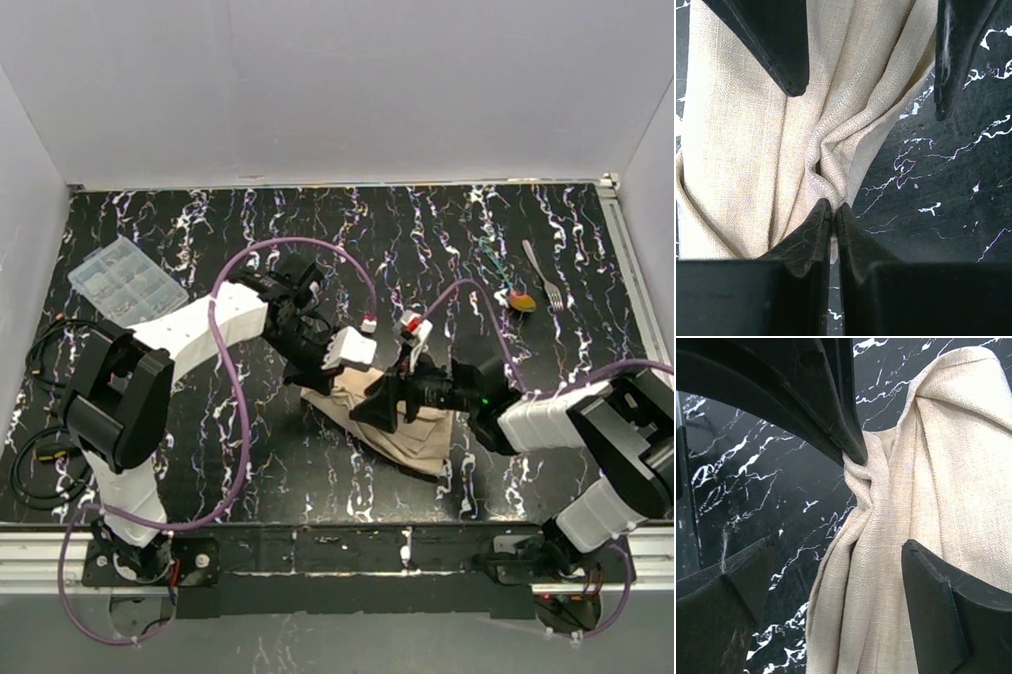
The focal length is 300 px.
Please say if the napkin near <953, 513> is on the left or right of the tool. Answer: right
How far ahead along the tool axis is the napkin near <953, 513> from the TCP in millimetres? No need to be exact. Answer: 28 millimetres
